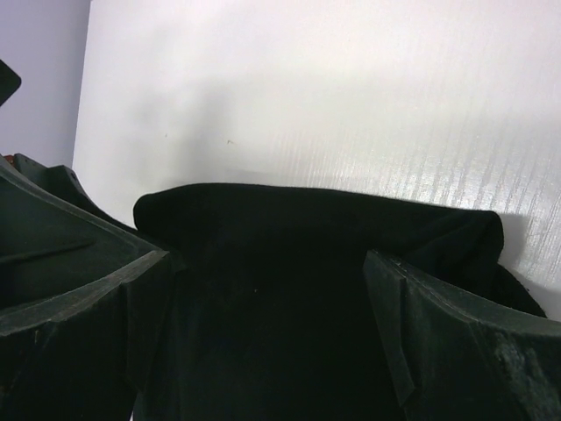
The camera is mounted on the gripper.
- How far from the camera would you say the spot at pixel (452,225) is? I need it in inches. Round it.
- 5 inches
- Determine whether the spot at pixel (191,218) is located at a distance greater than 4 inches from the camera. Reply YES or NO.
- YES
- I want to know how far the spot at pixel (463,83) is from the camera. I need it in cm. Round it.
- 14 centimeters
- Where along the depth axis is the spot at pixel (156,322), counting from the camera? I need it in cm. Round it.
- 13 centimeters
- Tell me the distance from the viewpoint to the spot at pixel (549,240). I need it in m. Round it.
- 0.12 meters
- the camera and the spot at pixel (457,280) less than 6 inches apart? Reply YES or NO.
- YES
